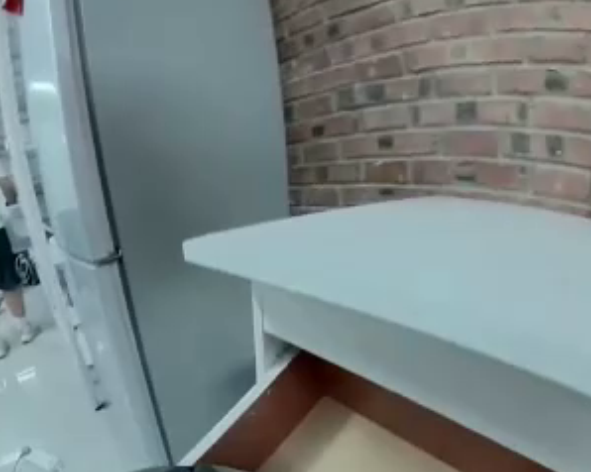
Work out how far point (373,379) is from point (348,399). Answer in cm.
14.6 centimetres.
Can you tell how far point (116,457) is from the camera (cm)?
68.2 centimetres.
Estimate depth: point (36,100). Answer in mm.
522 millimetres.
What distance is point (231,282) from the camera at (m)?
0.725 metres.
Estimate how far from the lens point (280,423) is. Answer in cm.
28.2 centimetres.
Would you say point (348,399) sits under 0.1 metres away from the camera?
No.
